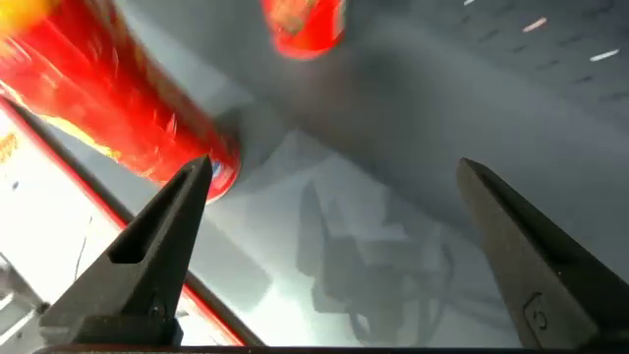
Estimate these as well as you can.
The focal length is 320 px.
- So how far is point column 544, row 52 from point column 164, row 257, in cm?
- 32.6 cm
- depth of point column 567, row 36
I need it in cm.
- 26.1 cm
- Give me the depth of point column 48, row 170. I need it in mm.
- 277 mm
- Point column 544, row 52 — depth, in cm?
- 26.9 cm
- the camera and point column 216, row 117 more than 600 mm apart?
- No
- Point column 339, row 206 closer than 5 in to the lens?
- No
